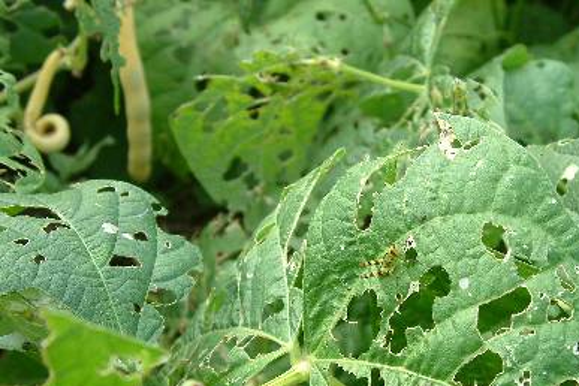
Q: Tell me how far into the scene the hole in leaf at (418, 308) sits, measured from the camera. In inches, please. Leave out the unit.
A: 13.9
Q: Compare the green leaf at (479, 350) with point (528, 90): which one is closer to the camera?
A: green leaf at (479, 350)
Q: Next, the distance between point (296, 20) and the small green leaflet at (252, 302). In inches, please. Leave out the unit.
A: 7.5
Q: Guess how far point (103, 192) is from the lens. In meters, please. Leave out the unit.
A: 0.408
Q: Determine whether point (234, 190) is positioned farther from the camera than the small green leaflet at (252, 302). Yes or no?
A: Yes.
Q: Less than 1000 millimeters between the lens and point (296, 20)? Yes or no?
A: Yes.
